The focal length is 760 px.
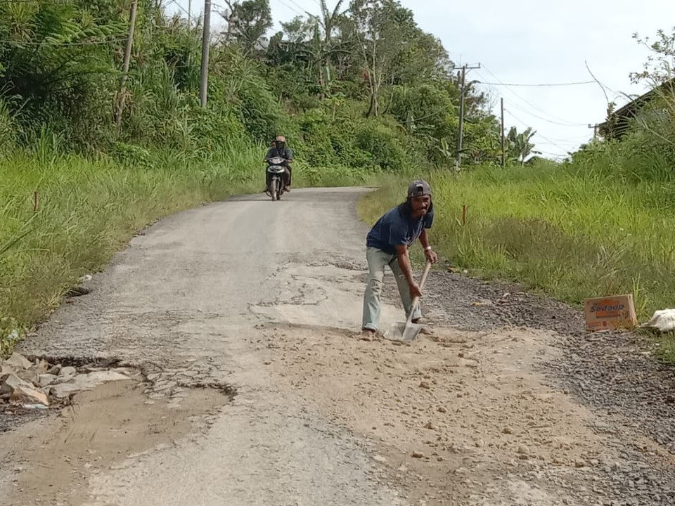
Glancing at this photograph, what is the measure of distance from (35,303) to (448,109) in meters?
41.7

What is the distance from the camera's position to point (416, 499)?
10.7 ft

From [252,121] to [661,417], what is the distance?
2700 cm

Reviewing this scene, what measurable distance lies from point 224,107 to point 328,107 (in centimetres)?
1315

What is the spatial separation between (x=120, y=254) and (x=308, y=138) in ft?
88.1

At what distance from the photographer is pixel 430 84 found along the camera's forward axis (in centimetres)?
4760

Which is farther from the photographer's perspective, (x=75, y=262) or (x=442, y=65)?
(x=442, y=65)

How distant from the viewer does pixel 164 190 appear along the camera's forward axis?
14.5 m

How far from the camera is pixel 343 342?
563cm

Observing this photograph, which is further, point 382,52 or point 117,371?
point 382,52

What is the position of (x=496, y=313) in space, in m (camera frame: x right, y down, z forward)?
(1.46, 0.56, 6.99)

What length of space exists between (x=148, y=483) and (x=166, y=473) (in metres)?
0.12

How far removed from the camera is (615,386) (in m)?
4.83

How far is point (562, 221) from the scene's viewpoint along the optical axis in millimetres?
10900

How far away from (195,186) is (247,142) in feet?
37.2

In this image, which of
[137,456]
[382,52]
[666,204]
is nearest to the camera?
[137,456]

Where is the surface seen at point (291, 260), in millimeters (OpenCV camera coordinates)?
(-546, 87, 9031)

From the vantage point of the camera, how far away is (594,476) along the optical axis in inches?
137

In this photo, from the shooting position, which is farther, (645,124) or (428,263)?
(645,124)

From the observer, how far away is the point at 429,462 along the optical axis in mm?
3619

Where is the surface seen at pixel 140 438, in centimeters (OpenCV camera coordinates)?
(-100, 94, 386)

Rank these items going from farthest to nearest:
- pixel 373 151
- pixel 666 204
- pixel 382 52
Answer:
pixel 382 52 → pixel 373 151 → pixel 666 204

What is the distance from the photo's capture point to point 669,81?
12526 millimetres
